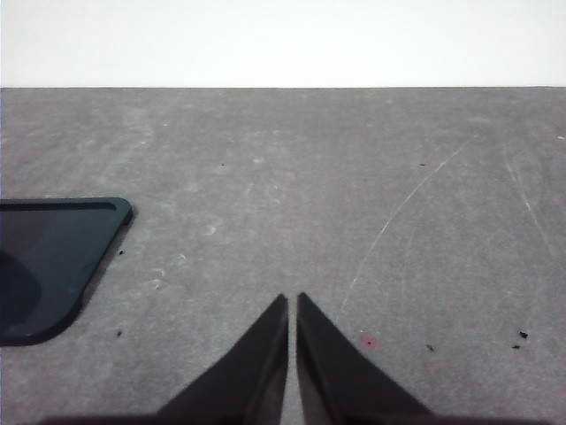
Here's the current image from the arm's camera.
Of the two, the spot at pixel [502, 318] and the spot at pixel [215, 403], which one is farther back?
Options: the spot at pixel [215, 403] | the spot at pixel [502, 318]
the spot at pixel [502, 318]
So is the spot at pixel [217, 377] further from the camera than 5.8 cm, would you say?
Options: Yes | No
Yes
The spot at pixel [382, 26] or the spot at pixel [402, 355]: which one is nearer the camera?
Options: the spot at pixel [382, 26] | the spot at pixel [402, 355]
the spot at pixel [402, 355]
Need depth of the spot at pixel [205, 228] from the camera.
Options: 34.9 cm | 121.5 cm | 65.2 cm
34.9 cm
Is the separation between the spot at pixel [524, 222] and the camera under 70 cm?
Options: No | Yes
Yes
